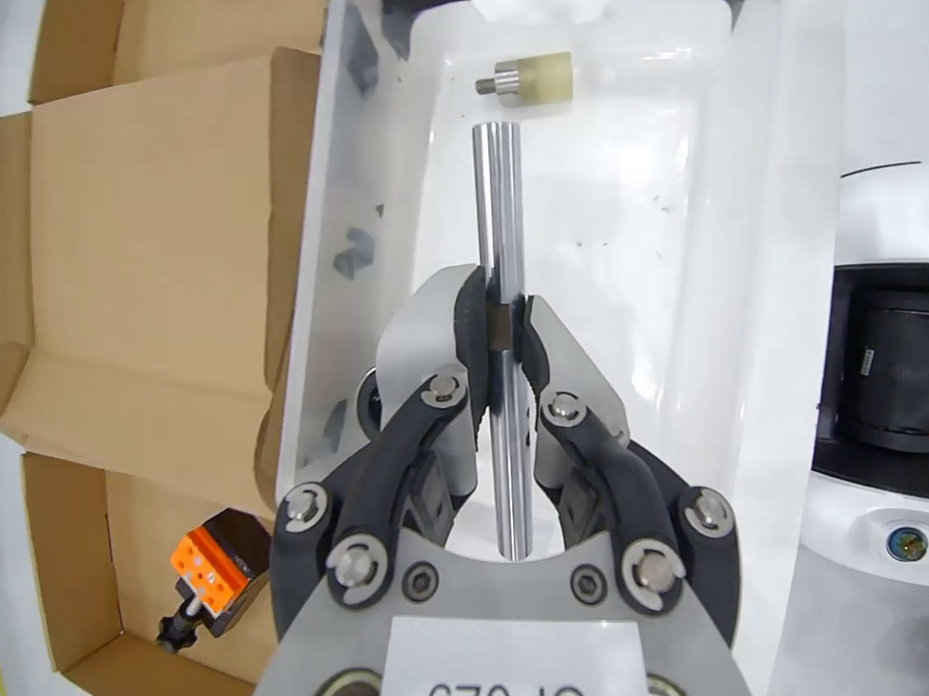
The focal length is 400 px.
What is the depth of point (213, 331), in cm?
25.5
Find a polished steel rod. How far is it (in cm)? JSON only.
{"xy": [499, 208], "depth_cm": 12.5}
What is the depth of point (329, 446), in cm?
21.7
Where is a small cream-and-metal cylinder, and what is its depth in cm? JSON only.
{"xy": [532, 79], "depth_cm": 23.8}
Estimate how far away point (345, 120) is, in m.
0.200
